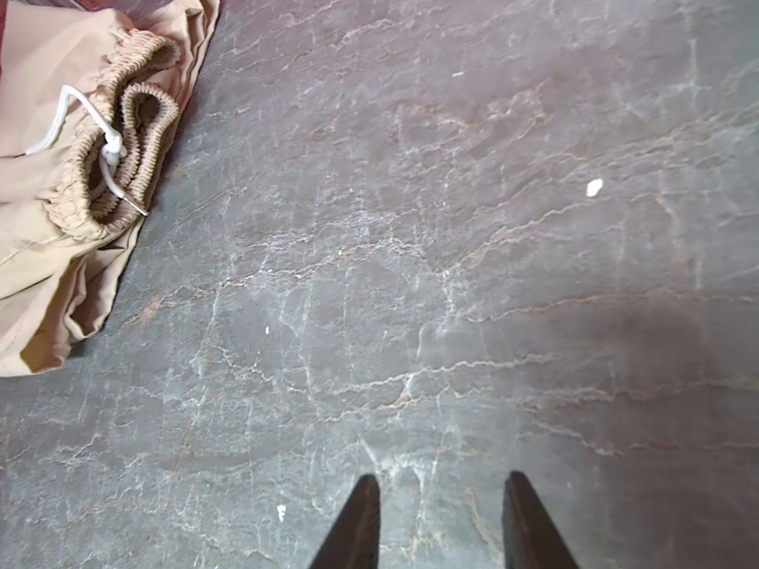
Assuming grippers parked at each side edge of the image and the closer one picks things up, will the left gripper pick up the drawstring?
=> yes
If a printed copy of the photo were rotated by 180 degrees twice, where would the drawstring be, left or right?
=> left
